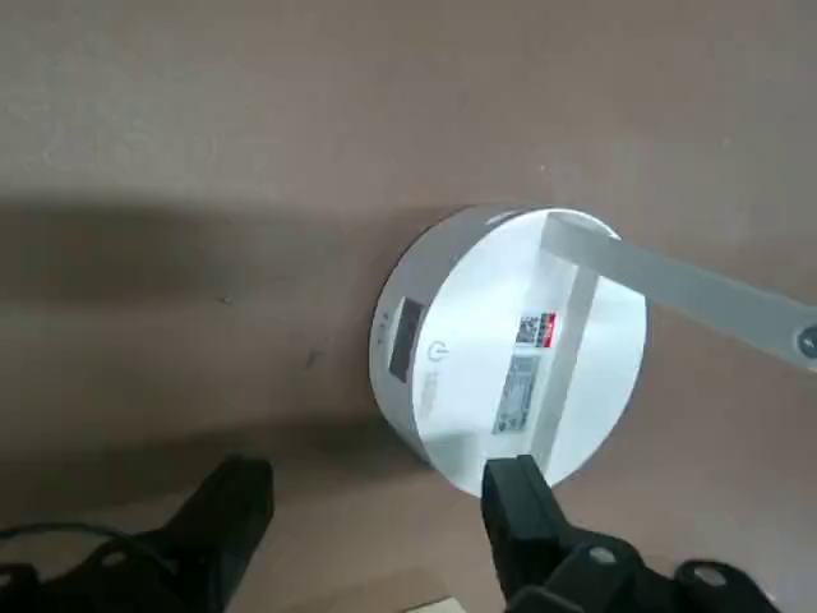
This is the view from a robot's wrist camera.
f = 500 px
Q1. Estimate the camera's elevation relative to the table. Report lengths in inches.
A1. 6.8 inches.

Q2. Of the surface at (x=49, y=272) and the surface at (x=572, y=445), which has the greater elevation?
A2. The surface at (x=572, y=445).

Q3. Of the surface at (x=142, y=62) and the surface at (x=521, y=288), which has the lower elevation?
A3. The surface at (x=142, y=62).

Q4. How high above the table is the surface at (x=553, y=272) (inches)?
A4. 1.1 inches.

